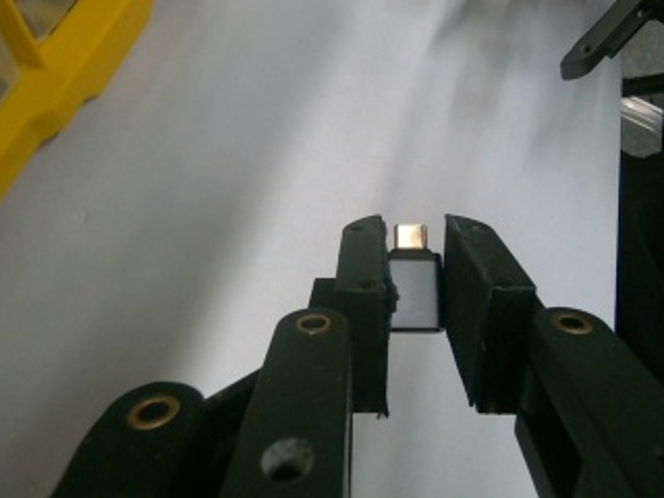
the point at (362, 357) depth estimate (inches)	3.2
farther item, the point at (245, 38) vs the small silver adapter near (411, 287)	point at (245, 38)
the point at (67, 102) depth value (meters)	0.181
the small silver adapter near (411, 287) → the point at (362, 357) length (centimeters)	2.9
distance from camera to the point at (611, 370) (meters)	0.059
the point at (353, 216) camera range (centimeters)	21.0
